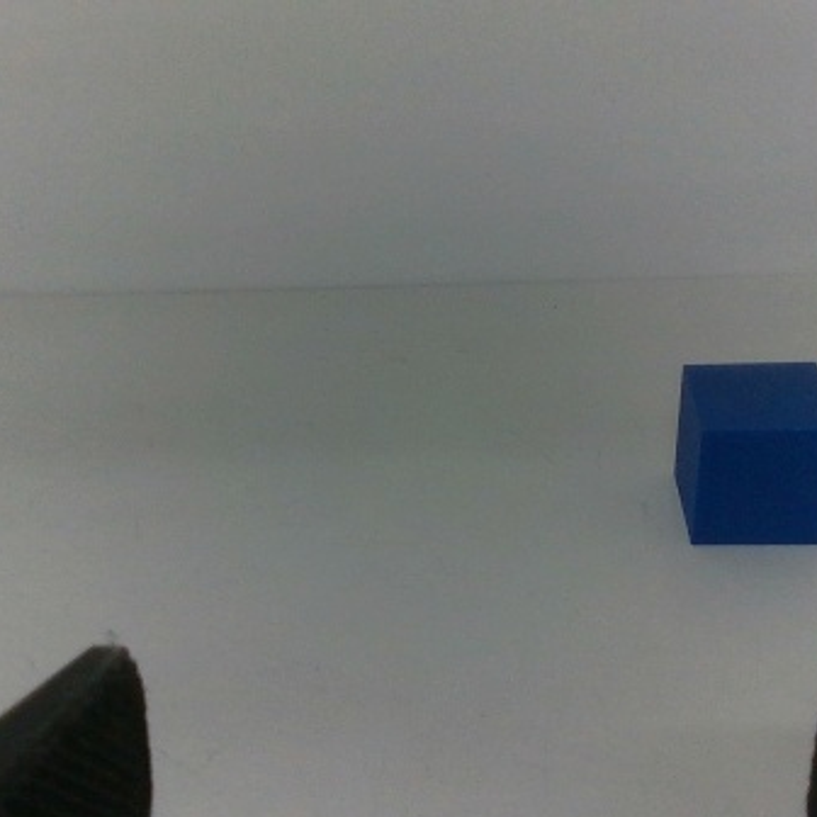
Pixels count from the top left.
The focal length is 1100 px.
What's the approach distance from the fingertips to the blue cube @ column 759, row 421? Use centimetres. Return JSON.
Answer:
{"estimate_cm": 26.8}
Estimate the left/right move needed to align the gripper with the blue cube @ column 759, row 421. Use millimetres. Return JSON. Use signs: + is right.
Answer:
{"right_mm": 111}
